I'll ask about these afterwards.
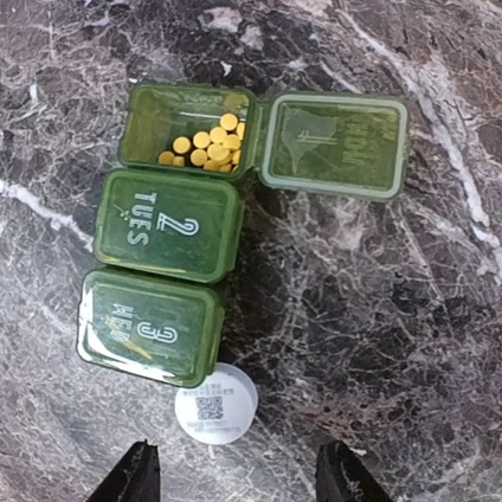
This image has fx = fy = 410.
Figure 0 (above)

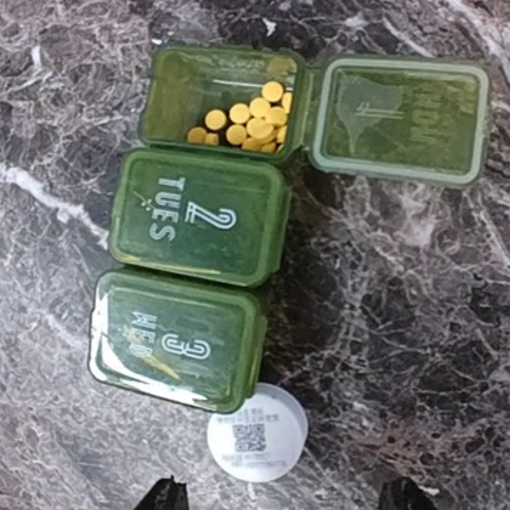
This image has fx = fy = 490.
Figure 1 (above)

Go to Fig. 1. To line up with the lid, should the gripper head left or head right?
Left.

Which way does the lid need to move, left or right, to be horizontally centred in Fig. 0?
Right.

